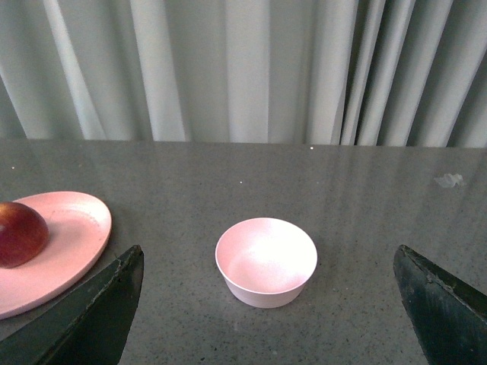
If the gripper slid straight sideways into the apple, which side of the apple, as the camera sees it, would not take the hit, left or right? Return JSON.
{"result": "left"}
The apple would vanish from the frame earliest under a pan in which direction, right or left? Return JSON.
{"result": "right"}
